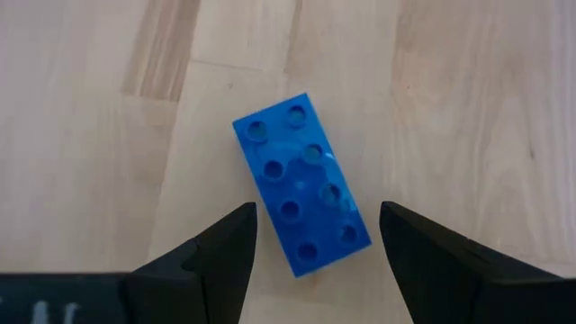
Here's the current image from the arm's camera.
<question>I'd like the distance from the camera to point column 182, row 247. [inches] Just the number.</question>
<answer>3</answer>
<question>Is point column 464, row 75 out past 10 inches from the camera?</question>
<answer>No</answer>
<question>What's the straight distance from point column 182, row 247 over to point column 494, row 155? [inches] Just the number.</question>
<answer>5</answer>
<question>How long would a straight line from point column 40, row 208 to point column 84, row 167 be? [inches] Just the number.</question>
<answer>1</answer>
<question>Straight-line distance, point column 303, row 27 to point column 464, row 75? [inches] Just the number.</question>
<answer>3</answer>
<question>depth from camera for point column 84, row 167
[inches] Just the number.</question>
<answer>5</answer>
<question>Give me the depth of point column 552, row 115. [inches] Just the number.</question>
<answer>5</answer>
